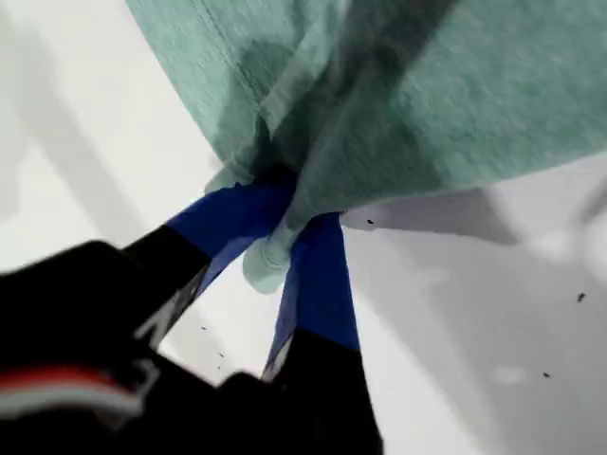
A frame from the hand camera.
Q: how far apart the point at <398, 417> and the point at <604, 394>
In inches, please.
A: 3.0
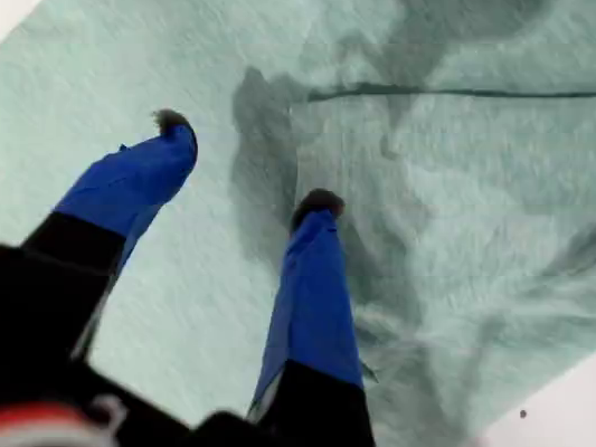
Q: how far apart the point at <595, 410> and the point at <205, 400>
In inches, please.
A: 6.8
